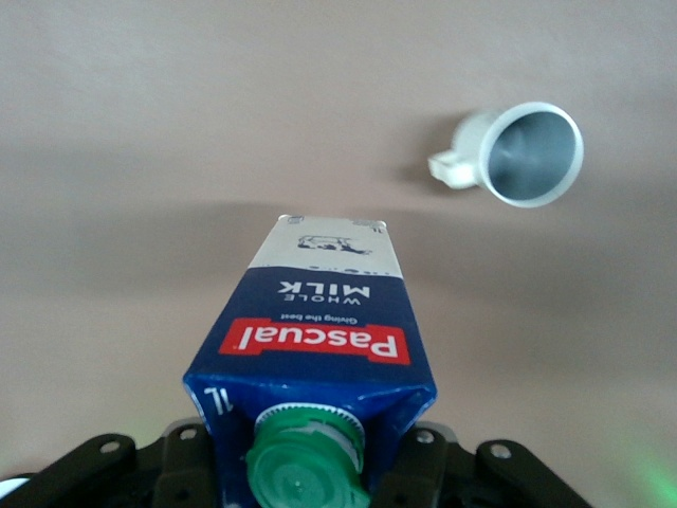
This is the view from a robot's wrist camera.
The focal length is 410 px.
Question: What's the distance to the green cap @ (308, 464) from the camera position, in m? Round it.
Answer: 0.10 meters

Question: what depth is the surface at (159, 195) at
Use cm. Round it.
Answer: 43 centimeters

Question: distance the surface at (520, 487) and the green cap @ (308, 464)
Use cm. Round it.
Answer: 5 centimeters

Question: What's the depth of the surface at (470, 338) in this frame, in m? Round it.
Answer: 0.51 meters

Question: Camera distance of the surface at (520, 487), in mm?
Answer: 94 millimeters

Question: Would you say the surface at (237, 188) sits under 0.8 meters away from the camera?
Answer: yes

